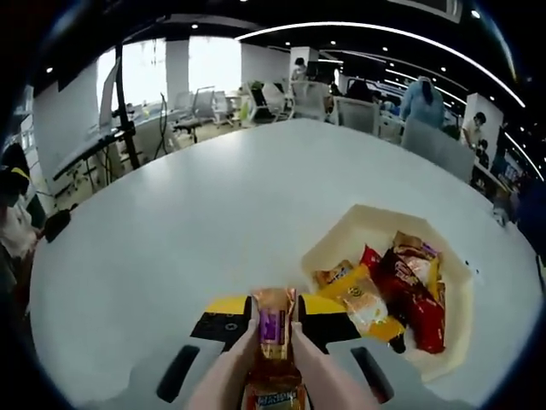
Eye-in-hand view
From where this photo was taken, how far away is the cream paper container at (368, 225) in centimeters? Approximately 19.8 cm
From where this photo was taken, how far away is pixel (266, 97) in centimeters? Approximately 268.6 cm
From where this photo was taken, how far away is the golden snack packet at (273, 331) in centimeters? Approximately 8.6 cm
